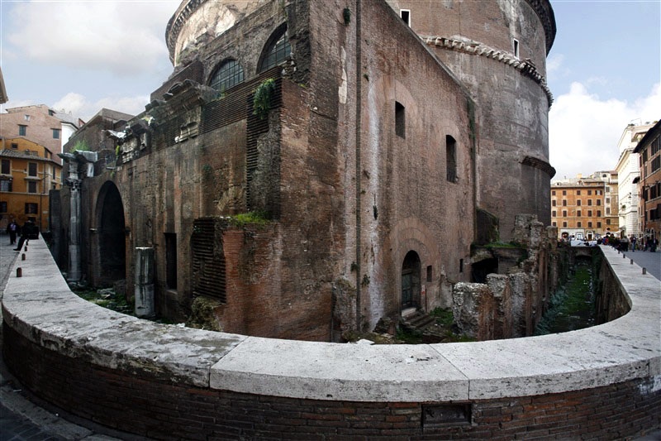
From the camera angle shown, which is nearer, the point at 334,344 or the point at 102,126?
the point at 334,344

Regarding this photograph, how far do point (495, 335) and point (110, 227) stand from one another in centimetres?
1442

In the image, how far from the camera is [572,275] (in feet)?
76.7

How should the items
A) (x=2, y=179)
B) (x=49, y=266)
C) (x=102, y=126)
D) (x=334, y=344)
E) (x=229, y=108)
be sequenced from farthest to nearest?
(x=2, y=179)
(x=102, y=126)
(x=229, y=108)
(x=49, y=266)
(x=334, y=344)

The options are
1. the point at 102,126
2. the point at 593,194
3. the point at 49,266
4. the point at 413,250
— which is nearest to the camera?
the point at 49,266

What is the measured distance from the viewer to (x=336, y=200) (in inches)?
297

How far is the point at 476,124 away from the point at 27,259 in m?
15.6

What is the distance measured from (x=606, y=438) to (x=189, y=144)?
29.1 feet

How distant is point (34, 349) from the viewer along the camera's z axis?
2.83 m

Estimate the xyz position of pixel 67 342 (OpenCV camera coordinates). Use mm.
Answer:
(-1826, 849, 2594)

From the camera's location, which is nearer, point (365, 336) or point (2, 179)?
point (365, 336)

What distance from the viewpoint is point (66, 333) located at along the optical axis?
2.69 metres

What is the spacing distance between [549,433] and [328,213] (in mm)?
5497

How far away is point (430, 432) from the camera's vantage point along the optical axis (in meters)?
2.08

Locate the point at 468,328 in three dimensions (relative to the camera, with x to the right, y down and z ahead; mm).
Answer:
(2705, 2116, 7305)

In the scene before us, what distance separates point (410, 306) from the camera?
10.7 m

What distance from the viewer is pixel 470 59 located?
654 inches

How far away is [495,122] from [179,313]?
14922 millimetres

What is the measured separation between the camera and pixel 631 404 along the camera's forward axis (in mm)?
2367

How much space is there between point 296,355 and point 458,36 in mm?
17612

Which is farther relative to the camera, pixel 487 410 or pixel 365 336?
pixel 365 336

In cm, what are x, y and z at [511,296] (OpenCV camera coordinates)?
(443, 186, 916)

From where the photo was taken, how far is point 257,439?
211cm
